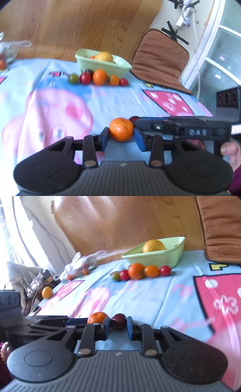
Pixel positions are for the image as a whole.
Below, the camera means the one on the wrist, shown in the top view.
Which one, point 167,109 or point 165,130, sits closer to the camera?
point 165,130

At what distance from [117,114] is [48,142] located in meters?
0.13

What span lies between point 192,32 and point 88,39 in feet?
1.94

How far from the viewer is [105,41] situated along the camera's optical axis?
0.41 meters

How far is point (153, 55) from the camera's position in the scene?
49.8 centimetres

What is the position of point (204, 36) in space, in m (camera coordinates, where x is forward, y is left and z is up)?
(0.492, -0.538, 0.445)

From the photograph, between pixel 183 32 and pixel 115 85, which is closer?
pixel 115 85

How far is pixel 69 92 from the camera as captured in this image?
21.0cm

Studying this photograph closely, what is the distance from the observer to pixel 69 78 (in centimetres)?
22.8

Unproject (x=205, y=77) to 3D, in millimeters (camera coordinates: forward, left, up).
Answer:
(561, -526, 167)

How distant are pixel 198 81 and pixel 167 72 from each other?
249mm

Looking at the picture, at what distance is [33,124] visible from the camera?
0.391 feet

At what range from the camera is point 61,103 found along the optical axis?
178 millimetres

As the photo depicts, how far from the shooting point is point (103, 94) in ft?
0.81

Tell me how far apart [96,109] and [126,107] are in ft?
0.22

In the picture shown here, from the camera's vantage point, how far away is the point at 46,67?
0.860 ft

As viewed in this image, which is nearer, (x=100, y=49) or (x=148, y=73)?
(x=100, y=49)
